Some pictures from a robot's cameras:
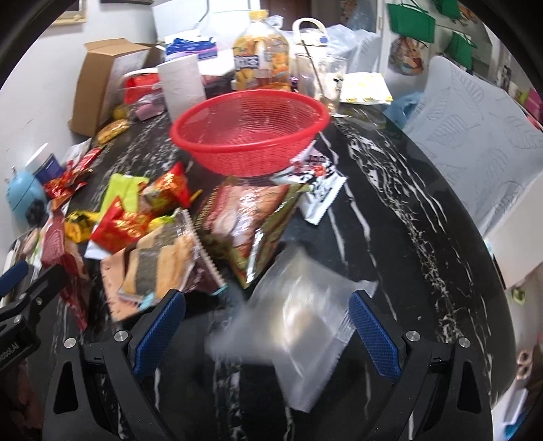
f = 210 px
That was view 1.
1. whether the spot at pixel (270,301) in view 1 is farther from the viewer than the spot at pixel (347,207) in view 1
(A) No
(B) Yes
(A)
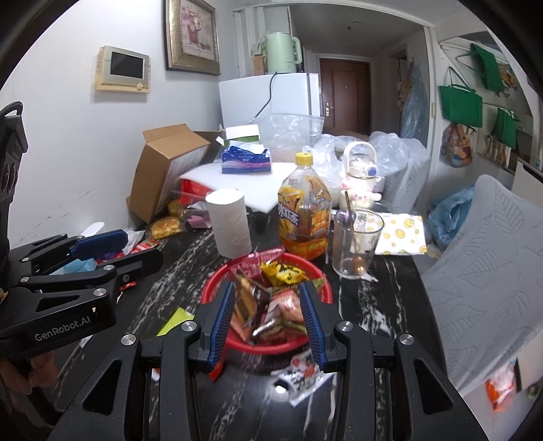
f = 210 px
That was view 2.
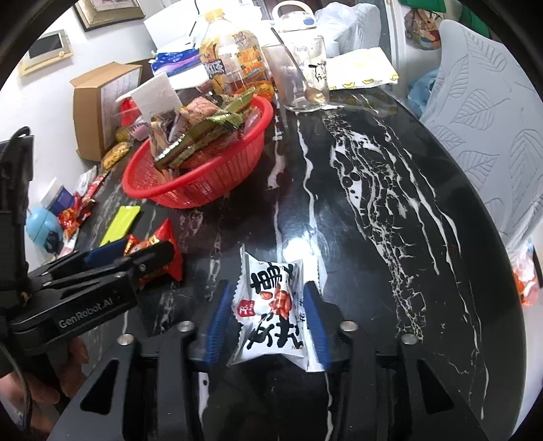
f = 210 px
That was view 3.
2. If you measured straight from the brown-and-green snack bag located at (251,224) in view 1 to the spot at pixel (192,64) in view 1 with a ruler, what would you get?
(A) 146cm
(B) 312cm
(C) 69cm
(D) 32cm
(D)
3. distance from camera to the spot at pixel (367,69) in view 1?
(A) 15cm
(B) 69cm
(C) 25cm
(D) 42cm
(D)
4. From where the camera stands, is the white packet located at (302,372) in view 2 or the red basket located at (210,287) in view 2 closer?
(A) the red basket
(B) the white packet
(B)
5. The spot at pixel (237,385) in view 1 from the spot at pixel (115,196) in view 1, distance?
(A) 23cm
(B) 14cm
(A)
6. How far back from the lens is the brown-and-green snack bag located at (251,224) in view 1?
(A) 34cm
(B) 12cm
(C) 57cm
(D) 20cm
(B)
